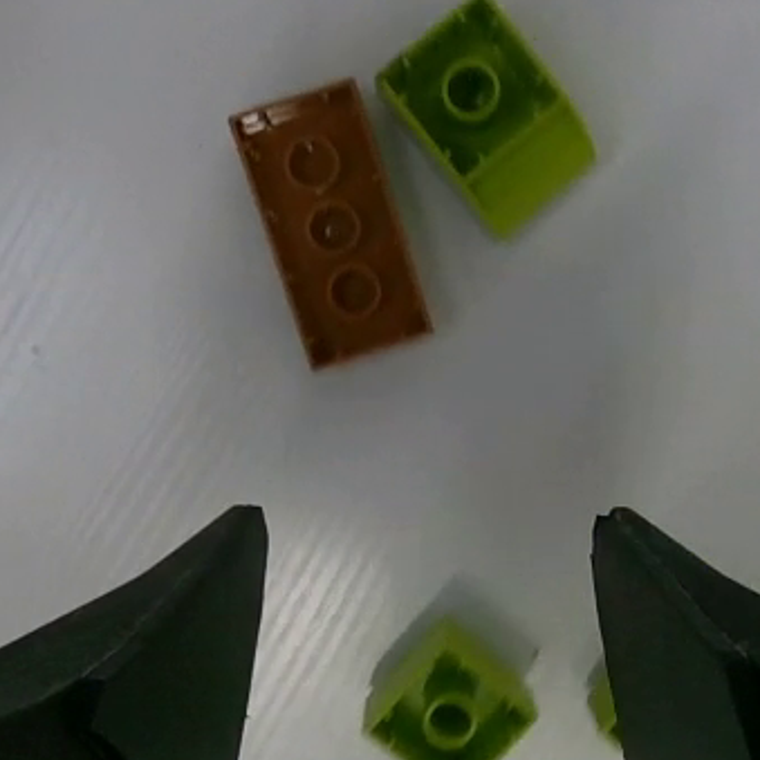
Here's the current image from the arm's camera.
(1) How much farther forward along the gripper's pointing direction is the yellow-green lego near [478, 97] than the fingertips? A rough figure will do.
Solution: 11 centimeters
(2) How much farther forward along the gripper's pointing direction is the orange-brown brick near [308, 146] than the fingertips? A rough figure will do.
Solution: 11 centimeters
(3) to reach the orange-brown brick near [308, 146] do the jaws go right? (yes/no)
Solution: No
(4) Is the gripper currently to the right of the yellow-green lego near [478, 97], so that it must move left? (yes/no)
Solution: No
